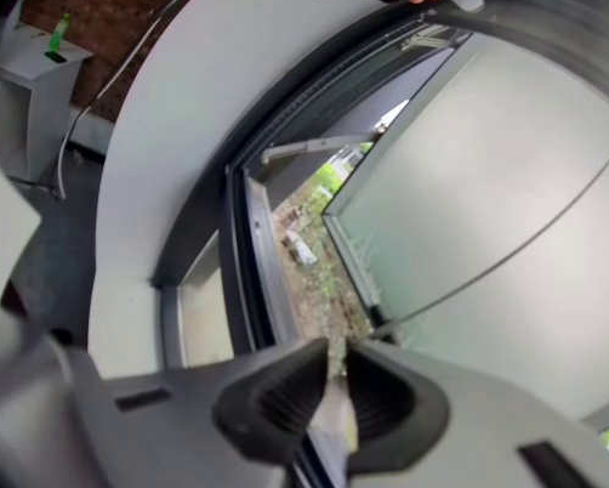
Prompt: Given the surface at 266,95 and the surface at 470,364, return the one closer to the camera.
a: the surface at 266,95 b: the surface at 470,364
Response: b: the surface at 470,364

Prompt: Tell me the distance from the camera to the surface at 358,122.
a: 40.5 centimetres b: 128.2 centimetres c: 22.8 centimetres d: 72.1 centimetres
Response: a: 40.5 centimetres

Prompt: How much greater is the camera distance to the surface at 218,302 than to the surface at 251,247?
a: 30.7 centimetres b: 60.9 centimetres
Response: b: 60.9 centimetres

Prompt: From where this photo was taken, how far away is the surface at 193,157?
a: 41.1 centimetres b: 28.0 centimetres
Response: a: 41.1 centimetres

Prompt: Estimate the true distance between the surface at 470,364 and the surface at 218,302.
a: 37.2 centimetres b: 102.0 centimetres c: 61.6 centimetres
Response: b: 102.0 centimetres

